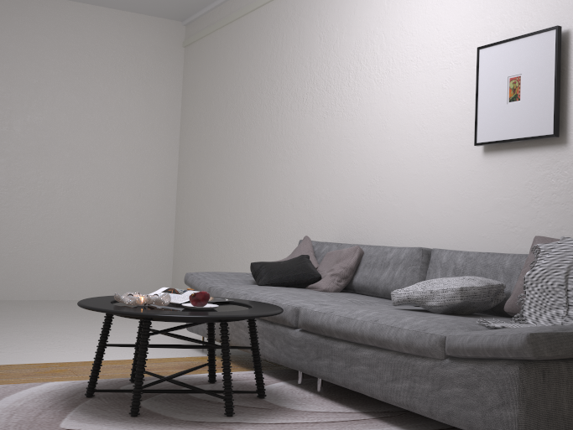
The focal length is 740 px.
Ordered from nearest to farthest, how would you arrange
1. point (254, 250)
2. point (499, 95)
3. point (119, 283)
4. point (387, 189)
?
1. point (499, 95)
2. point (387, 189)
3. point (254, 250)
4. point (119, 283)

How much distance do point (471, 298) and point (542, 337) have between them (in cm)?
85

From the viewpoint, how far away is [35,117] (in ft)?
25.4

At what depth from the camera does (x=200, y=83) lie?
8083 mm

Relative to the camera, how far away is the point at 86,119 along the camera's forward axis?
315 inches

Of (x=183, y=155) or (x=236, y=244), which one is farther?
(x=183, y=155)

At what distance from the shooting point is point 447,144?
4.58m

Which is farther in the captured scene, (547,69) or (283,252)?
(283,252)

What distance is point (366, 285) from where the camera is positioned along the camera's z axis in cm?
455

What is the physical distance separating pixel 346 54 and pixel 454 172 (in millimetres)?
1549

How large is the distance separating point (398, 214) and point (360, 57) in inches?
49.9

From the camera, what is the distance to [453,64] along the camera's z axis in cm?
457

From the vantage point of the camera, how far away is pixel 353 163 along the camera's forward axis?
545 centimetres

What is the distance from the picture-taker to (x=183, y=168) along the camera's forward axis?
8371 mm

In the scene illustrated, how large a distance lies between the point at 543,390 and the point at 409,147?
8.37 ft

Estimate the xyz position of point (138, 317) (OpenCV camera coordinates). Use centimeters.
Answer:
(-63, 44, 317)

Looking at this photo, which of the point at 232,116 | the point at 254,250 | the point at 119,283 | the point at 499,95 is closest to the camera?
the point at 499,95

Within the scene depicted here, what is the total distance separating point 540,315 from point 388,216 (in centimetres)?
200

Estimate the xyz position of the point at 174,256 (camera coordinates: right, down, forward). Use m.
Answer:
(-1.28, 0.48, 8.47)

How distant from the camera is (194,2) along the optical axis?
7.78 m

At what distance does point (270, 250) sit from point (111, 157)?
2.61m

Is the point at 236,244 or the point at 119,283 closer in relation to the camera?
the point at 236,244

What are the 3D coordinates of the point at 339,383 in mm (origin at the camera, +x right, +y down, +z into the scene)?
(242, 771, 3437)
